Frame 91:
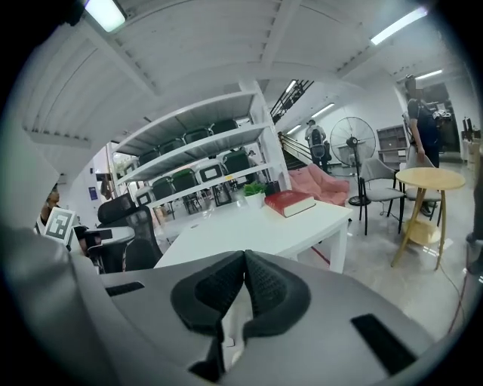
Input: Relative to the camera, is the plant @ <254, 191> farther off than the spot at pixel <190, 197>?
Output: No
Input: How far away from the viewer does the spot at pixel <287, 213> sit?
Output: Around 1.6 feet
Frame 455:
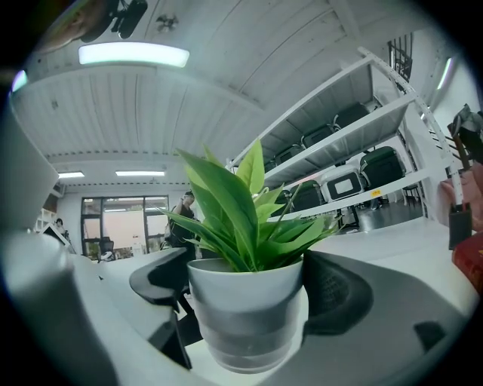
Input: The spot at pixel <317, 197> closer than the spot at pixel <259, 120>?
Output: Yes
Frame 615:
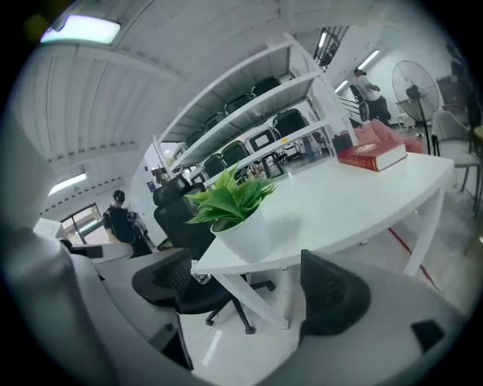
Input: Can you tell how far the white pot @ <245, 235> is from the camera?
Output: Around 0.7 feet
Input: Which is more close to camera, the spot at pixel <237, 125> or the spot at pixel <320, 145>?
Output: The spot at pixel <237, 125>
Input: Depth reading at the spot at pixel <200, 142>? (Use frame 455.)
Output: Around 8.0 feet
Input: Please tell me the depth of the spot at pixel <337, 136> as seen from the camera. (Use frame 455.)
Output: Around 1.9 feet
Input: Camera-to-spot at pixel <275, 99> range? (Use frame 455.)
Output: Around 5.4 feet
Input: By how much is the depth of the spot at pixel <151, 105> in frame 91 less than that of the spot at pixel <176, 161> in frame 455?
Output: 3.8 feet
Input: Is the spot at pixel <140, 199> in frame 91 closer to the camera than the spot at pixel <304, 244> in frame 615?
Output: No
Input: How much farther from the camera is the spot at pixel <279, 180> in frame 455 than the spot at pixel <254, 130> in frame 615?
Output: 1.0 feet
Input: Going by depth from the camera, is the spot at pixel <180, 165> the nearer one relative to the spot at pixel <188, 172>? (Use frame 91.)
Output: No
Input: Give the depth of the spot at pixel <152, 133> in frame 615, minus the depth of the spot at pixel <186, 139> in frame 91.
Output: 3.6 feet
